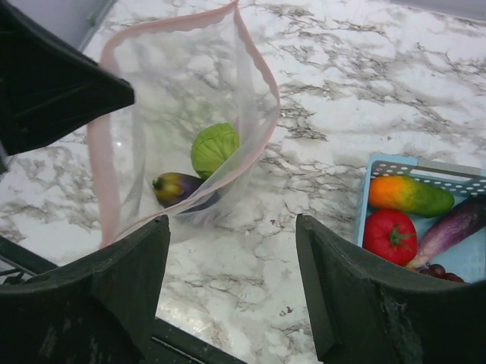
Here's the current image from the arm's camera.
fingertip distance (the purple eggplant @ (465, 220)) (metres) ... 0.412
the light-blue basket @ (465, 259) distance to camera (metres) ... 0.435
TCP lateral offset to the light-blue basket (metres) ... 0.332 to the right
